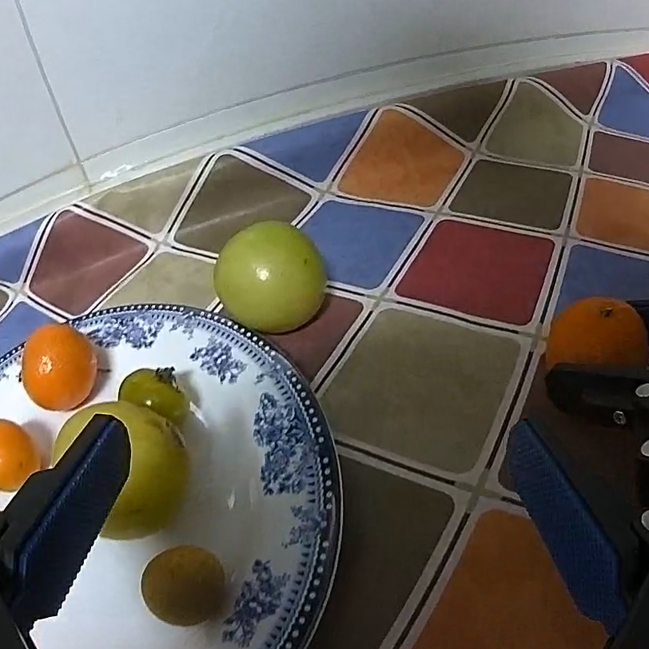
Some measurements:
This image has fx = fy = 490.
Query: would the large green tomato be more than 30 mm across
Result: Yep.
Query: Is the blue-and-white plate farther from the camera than the large green fruit near 153,476, or is it the other way around?
Result: The blue-and-white plate.
Query: How much distance separates the camera from the brownish round fruit near 185,584?
Result: About 124 mm.
Query: Is the large green tomato nearer to the camera than the orange, or the other way round?
Result: The orange.
